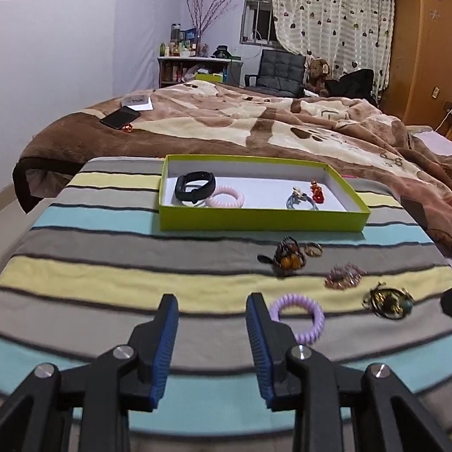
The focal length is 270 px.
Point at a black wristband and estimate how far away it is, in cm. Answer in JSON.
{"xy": [198, 193], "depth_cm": 33.7}
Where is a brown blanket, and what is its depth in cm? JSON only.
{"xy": [438, 193], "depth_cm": 66.0}
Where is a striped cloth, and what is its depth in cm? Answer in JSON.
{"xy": [94, 266], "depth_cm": 24.8}
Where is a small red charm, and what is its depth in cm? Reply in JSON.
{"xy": [317, 193], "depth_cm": 38.3}
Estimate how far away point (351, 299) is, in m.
0.236
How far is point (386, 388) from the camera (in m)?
0.056
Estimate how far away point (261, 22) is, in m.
2.074
